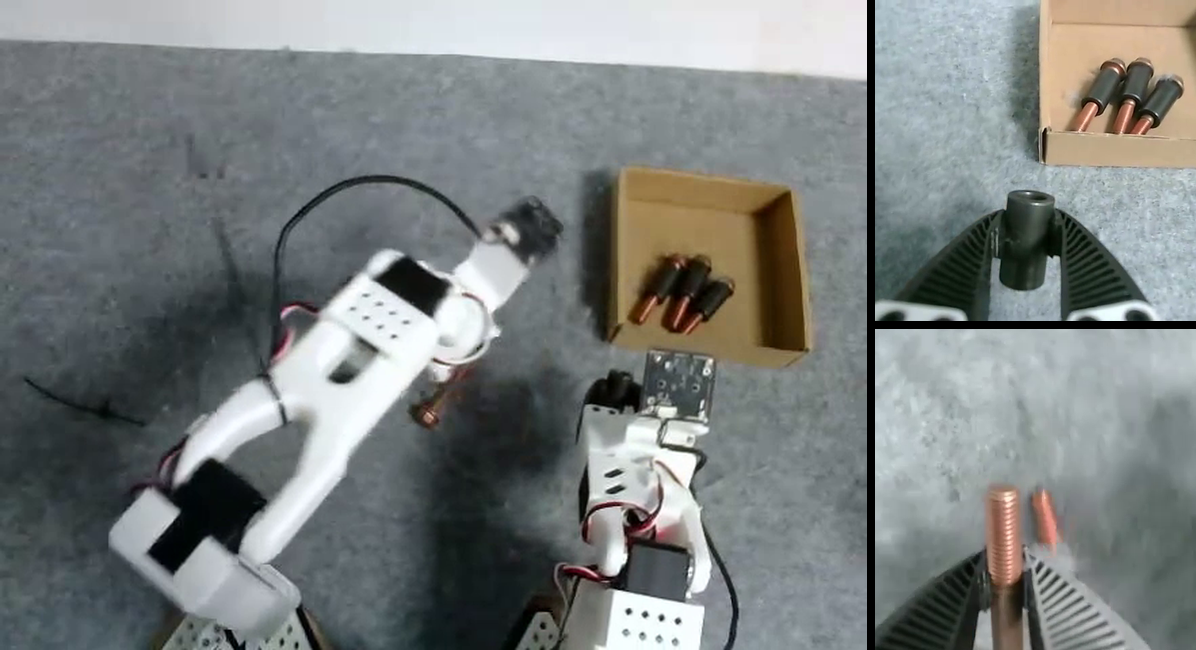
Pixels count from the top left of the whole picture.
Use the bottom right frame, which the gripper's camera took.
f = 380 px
which of the bolt @ (x=1001, y=521) and the point at (x=1063, y=462) does the camera see from farther away
The point at (x=1063, y=462).
How far is the bolt @ (x=1001, y=521) to the point at (x=986, y=438)?
About 3.1 inches.
From this vantage point, how far off is the point at (x=1041, y=520)?
Around 7.0 inches.
Range to the point at (x=986, y=438)?
Depth: 7.0 inches.
In this photo, does the point at (x=1157, y=353) lie less than 3 inches from the point the shot was taken from? Reply YES or NO.
NO.
Report the depth value at the point at (x=1073, y=411).
About 6.9 inches from the camera.
Estimate the true distance between the point at (x=1018, y=421) and the point at (x=946, y=476).
Estimated: 1.7 inches.
Quick one: depth of the point at (x=1018, y=421)?
Roughly 6.9 inches.
